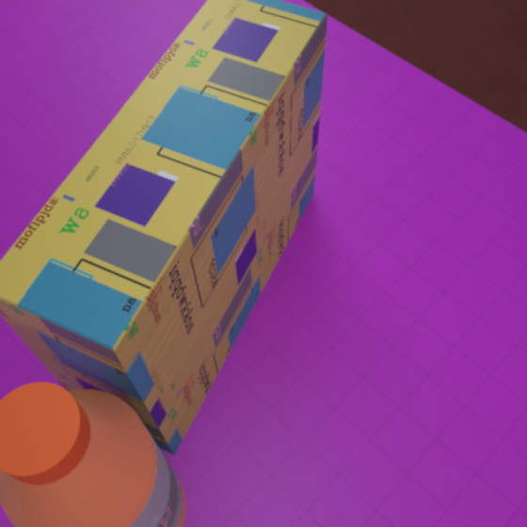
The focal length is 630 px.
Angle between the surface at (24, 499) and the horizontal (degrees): 62
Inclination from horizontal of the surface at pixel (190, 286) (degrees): 90
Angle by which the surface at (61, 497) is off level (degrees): 62
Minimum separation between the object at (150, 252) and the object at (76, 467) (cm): 0.6
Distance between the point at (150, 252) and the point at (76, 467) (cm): 8.0
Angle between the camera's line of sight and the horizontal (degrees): 59
